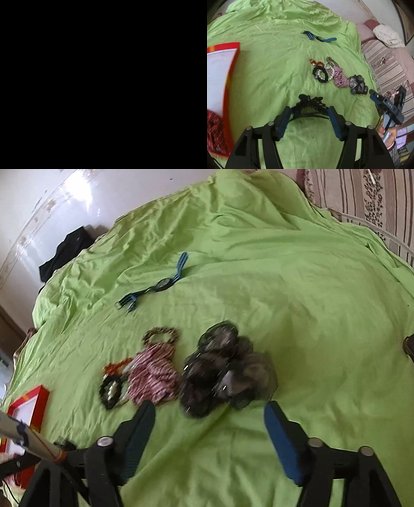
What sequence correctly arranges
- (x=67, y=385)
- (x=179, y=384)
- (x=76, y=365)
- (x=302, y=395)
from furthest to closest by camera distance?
(x=76, y=365), (x=67, y=385), (x=179, y=384), (x=302, y=395)

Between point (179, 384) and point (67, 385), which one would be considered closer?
point (179, 384)

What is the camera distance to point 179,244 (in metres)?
0.46

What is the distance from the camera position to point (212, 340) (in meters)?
0.18

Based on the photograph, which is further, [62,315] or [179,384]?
[62,315]

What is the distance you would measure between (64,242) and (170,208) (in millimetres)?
569

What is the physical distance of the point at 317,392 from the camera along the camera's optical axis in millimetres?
150

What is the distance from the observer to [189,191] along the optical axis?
1.460ft

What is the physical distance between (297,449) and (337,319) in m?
0.18

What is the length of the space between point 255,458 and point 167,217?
55.9 centimetres

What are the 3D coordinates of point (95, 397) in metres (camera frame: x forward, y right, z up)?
(0.268, -0.184, -0.094)

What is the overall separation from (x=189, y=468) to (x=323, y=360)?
0.553ft

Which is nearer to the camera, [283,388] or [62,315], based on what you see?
[283,388]

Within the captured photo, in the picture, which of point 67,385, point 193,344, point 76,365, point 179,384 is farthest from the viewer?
point 76,365

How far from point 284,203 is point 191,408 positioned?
481mm

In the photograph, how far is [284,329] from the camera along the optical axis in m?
0.21

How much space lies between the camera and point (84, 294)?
0.54 meters

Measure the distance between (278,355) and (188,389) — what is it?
0.331ft

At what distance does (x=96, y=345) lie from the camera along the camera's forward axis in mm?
368

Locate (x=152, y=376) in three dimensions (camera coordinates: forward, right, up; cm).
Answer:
(22.2, -6.6, -4.6)

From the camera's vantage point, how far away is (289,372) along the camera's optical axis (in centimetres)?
17.7

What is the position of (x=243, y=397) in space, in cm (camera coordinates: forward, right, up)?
(14.1, 2.8, -4.5)

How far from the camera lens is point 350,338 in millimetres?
163
